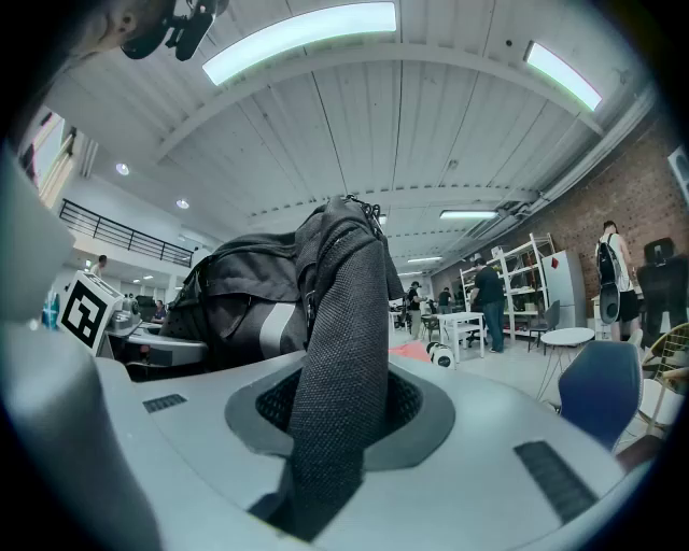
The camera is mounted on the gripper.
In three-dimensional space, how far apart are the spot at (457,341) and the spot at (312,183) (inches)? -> Around 133.3 in, point to point.
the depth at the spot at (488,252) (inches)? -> 148.8 in.
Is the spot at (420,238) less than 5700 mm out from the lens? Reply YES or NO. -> YES.
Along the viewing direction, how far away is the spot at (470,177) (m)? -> It's 1.963 m away.
